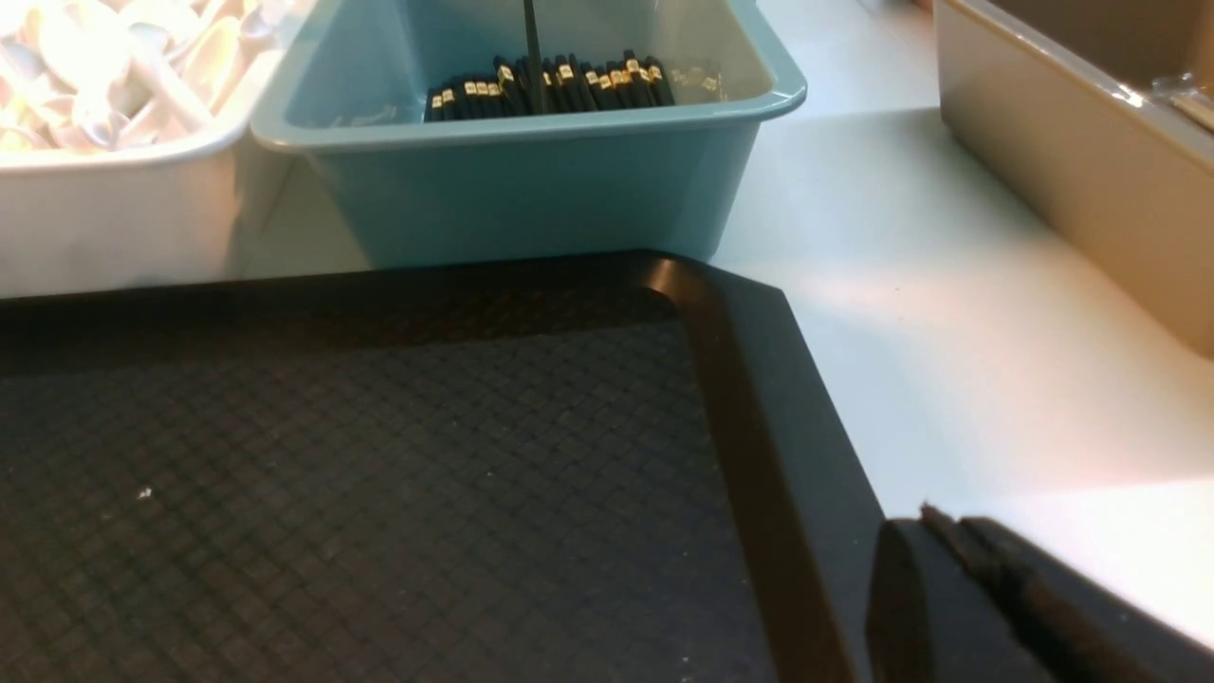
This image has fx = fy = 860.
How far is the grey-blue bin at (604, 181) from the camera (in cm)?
34.3
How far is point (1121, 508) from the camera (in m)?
0.304
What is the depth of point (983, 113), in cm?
47.2
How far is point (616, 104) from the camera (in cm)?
54.3
